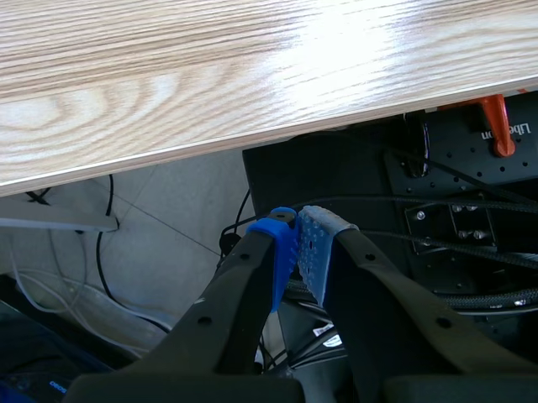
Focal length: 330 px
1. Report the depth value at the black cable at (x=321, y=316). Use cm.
33.7
